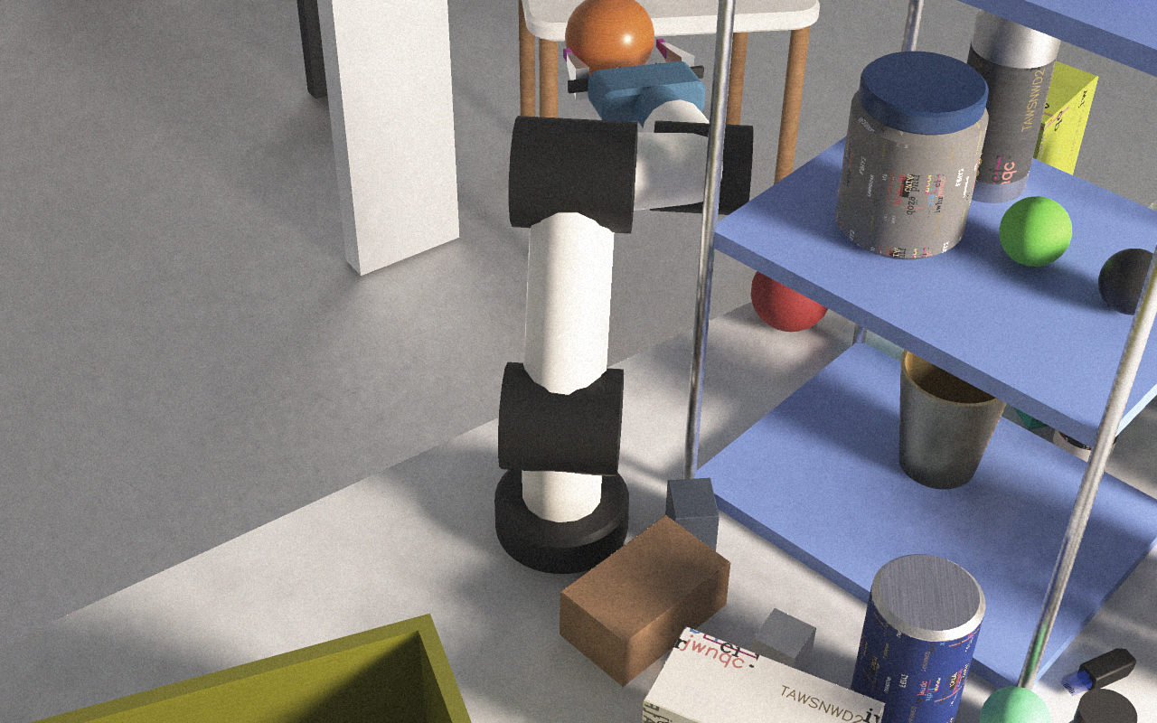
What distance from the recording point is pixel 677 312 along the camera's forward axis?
8.063 feet

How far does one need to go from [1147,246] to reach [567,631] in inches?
17.53

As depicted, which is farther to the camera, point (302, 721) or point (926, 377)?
point (926, 377)

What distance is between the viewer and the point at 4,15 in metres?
3.174

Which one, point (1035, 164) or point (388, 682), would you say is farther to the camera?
point (1035, 164)

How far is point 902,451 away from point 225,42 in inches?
90.93

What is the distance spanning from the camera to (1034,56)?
927mm

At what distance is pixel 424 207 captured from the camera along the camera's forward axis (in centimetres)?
251.4

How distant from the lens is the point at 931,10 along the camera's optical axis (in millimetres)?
3231

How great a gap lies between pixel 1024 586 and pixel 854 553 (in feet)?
0.379

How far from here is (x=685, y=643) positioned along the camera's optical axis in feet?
3.027

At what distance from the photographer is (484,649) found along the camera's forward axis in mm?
1014

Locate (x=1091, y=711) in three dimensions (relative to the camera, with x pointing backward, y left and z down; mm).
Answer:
(-803, -269, 183)

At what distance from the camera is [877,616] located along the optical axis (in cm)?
89.3

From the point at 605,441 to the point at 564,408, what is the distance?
0.034 m

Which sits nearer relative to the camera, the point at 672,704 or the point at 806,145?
the point at 672,704

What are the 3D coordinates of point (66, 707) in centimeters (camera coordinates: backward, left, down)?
(-97.6, 32.6, 22.0)
